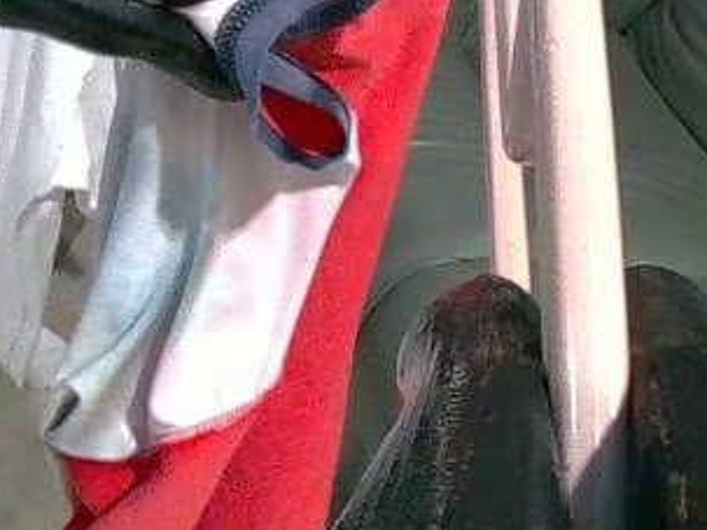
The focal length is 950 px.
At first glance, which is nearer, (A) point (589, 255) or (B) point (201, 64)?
(A) point (589, 255)

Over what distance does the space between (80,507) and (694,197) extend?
29.67 inches

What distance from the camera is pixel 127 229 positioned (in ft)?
1.124

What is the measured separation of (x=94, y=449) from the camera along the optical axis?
0.366 meters

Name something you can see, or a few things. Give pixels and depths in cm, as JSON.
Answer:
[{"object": "pink bar", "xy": [561, 164], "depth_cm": 7.4}]

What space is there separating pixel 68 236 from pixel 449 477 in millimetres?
932

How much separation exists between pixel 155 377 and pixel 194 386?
0.014 metres

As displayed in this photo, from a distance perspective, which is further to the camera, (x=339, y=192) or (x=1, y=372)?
(x=1, y=372)

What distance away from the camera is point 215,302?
332 mm

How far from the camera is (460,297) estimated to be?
0.083 m

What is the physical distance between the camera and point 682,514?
58 millimetres

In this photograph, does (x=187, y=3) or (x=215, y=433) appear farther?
(x=215, y=433)

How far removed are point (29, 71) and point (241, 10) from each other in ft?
2.173

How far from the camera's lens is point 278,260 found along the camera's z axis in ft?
1.083

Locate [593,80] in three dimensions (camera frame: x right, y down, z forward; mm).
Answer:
(20, -15, 77)

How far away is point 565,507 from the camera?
6.6cm

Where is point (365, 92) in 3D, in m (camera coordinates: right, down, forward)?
(0.004, -0.054, 0.295)

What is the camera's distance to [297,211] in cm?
32.0
